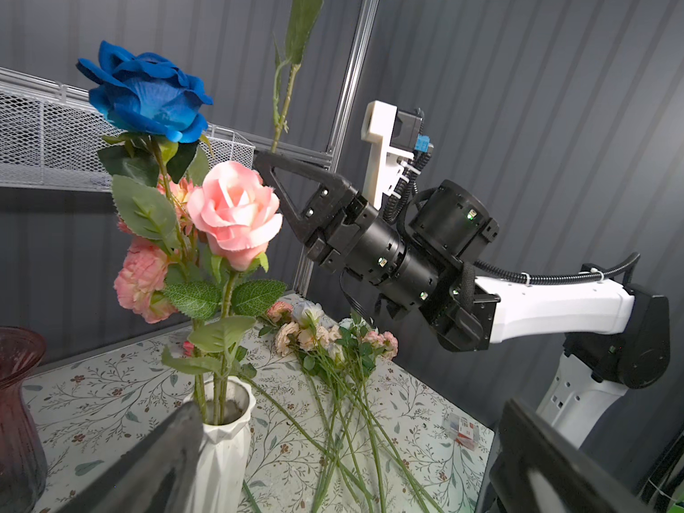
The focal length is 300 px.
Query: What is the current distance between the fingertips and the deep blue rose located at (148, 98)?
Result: 21.9 centimeters
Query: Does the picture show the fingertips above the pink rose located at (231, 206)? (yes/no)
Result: no
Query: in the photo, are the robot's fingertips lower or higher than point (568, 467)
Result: higher
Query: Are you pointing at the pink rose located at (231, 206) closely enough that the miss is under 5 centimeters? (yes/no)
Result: no
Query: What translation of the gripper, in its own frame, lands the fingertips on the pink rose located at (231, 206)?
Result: left: 6.9 centimeters, up: 2.6 centimeters and forward: 10.9 centimeters
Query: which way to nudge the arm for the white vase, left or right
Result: left
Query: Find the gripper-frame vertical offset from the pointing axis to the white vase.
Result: down: 25.8 centimeters
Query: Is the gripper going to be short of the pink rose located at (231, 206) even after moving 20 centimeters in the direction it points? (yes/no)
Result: no
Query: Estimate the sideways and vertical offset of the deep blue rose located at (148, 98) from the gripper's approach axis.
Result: left: 13.0 centimeters and up: 7.9 centimeters
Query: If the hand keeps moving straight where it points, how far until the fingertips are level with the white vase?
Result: 11.1 centimeters
